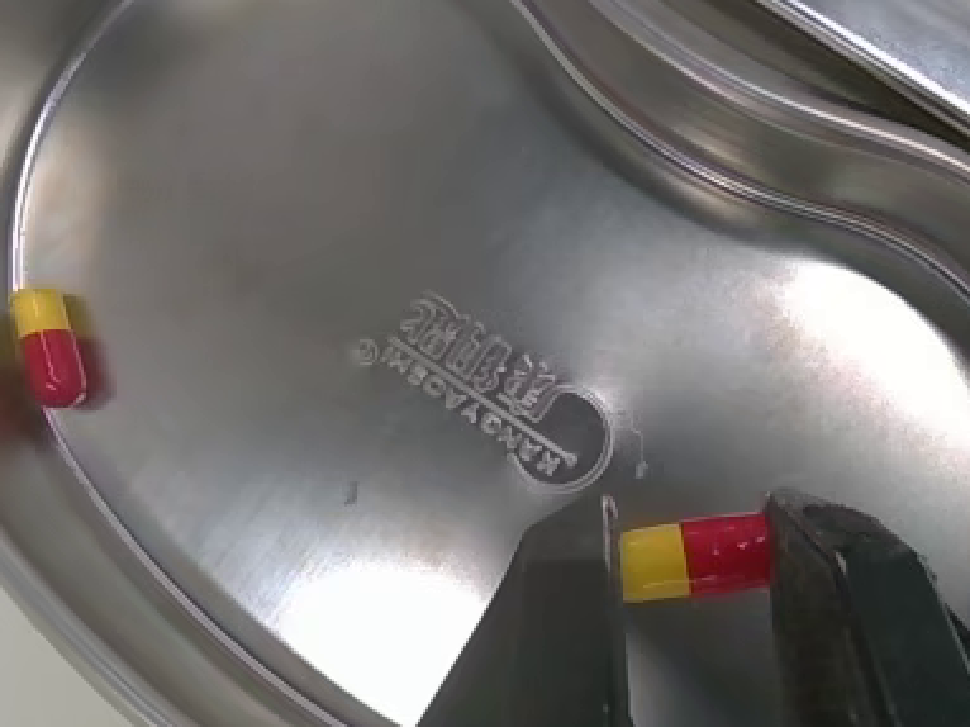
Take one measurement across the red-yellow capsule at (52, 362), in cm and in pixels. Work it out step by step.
Physical size ≈ 1.8 cm
Edge pixels: (36, 289), (63, 407)
Size in pixels = √((63 - 36)² + (407 - 289)²) = 121 px
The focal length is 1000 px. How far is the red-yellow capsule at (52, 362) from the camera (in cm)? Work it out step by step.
Depth = focal length × physical size / size in pixels = 1000 × 1.8 / 121 = 14.9 cm
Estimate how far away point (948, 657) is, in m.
0.069
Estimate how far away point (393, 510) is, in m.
0.147
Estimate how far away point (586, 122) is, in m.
0.149
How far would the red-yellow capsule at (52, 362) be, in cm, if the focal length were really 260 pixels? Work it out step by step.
Depth = focal length × physical size / size in pixels = 260 × 1.8 / 121 = 3.9 cm
